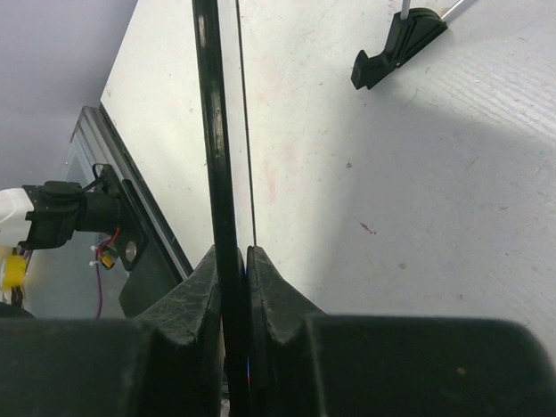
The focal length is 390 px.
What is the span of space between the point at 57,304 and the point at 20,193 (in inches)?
15.70

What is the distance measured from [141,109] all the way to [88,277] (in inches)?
12.66

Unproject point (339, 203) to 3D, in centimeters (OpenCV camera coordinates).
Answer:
(5.2, -0.4, 34.1)

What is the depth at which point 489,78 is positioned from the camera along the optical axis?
0.271 m

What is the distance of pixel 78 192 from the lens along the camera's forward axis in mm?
523

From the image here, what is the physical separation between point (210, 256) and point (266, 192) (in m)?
0.272

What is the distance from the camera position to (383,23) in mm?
327

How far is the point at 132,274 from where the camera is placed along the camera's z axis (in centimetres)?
56.7

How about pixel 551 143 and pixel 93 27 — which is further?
pixel 93 27

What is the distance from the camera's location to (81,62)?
0.696m

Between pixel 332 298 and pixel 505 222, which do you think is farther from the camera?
pixel 332 298

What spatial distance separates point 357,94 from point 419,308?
0.181m

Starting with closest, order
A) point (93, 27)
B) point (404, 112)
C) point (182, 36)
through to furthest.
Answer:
point (404, 112), point (182, 36), point (93, 27)

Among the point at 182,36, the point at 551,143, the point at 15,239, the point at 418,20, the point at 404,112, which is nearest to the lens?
the point at 551,143

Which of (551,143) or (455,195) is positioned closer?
(551,143)

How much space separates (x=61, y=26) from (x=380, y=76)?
60.1 centimetres

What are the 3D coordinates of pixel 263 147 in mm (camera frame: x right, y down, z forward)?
(-16, -64, 408)

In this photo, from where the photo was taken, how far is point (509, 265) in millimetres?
255

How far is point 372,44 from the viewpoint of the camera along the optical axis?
33.2cm

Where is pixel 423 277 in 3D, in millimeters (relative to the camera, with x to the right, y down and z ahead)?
(104, 50, 288)

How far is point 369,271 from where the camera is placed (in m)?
0.317

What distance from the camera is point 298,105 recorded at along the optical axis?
38.0 centimetres

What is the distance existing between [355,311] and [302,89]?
0.211 meters
